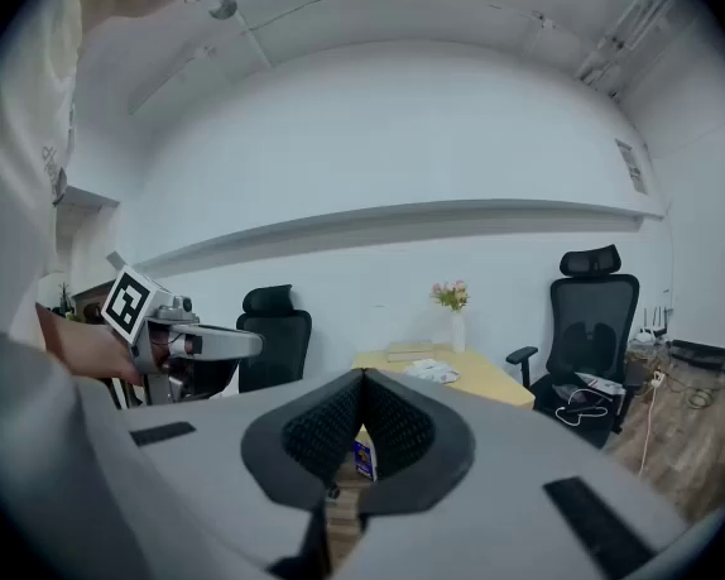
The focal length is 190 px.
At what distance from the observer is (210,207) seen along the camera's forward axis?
1.01 meters

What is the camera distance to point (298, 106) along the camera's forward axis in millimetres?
919

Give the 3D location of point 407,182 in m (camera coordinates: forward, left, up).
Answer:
(0.859, -0.224, 0.539)

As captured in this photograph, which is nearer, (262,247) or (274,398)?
(274,398)

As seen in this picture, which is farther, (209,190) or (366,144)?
(209,190)

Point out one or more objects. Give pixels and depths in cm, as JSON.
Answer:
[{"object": "pack", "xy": [433, 370], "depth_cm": 63.8}]

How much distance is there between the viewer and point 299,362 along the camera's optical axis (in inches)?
36.50

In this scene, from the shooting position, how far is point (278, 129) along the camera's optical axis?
3.084 ft

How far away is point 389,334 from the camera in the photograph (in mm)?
1061

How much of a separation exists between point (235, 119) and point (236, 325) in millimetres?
1534

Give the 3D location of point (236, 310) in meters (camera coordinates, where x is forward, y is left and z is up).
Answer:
(1.185, 0.863, -0.147)

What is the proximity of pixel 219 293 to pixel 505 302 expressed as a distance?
189.6cm

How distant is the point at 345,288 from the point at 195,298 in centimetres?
123.6

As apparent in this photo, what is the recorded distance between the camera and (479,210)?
37.98 inches

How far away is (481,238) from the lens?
0.97m

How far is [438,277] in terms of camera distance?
3.332ft

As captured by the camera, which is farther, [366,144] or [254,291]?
[254,291]

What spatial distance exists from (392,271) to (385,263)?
5.5 cm
